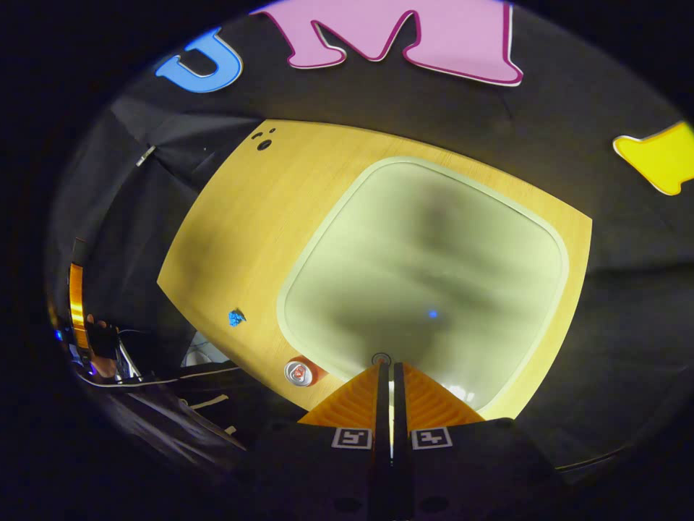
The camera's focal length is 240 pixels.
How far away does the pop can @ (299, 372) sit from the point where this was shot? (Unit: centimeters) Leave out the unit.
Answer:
32.6
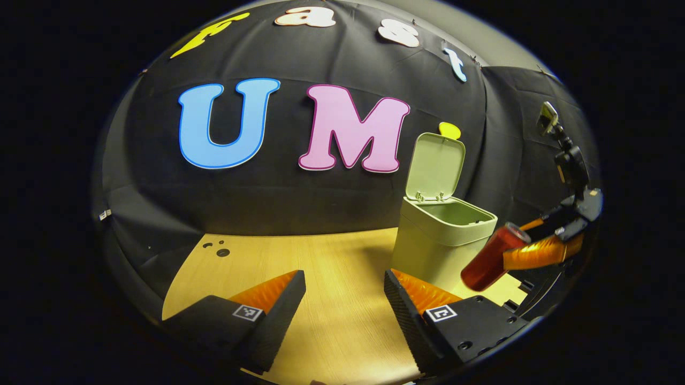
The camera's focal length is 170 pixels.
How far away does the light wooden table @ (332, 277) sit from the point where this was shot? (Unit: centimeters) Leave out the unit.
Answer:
44.5
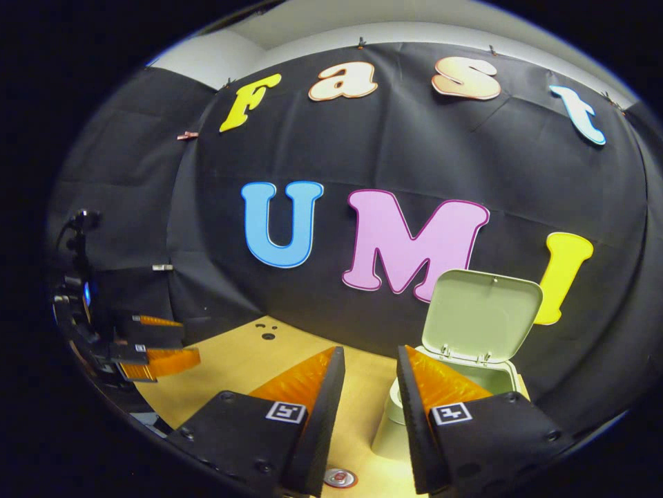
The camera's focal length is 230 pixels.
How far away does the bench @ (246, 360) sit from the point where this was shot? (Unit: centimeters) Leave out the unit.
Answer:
62.0
